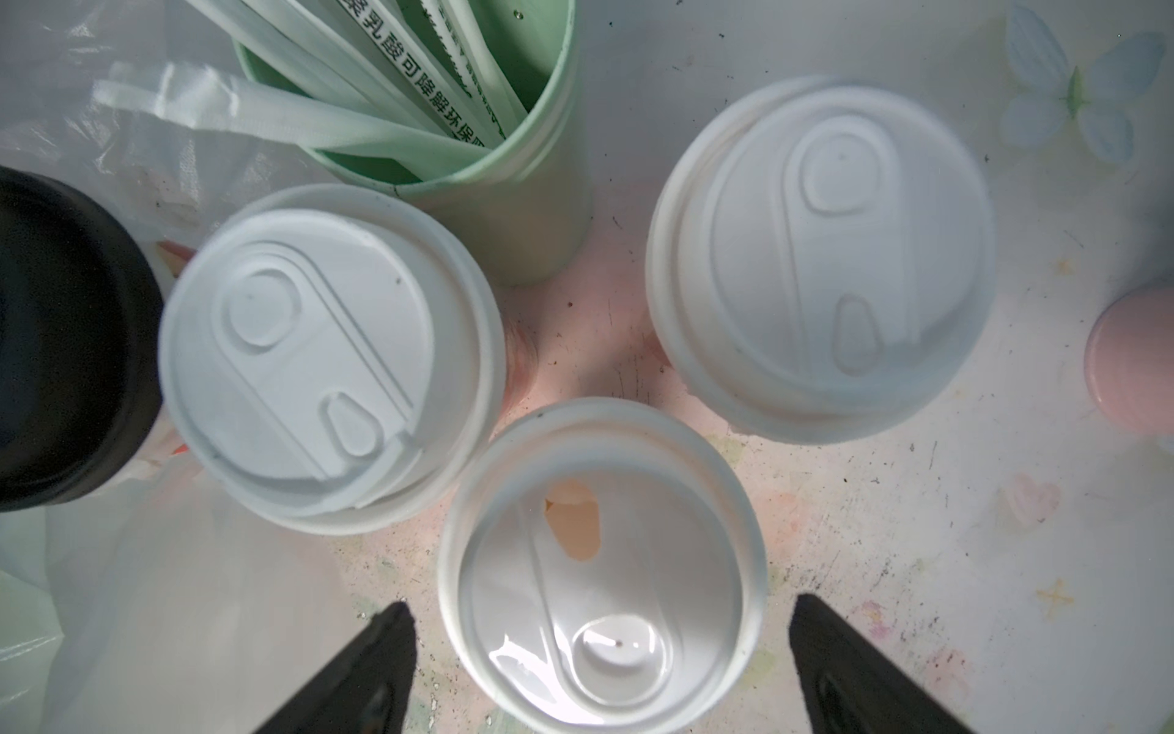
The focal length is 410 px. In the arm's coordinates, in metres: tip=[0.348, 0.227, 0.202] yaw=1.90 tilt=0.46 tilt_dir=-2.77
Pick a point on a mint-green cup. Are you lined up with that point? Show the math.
Mint-green cup: at (515, 202)
Where the gripper would land: (595, 604)
Error right in the image: about -0.032 m
Error up in the image: about 0.111 m
Image right, in the arm's axes = (cos(yaw), sin(yaw)) = (cos(1.90), sin(1.90)) = (-0.323, 0.946)
Image up, in the arm's axes = (-sin(yaw), cos(yaw)) = (-0.946, -0.323)
Move = error right * image right + error up * image up = -0.032 * (-0.323, 0.946) + 0.111 * (-0.946, -0.323) = (-0.095, -0.066) m
Target = tip + move = (0.348, 0.227) + (-0.095, -0.066) = (0.253, 0.161) m
Length of the move = sqrt((-0.095)^2 + (-0.066)^2) = 0.116 m
Lined up (within 0.02 m)? 0.116 >= 0.02, so no
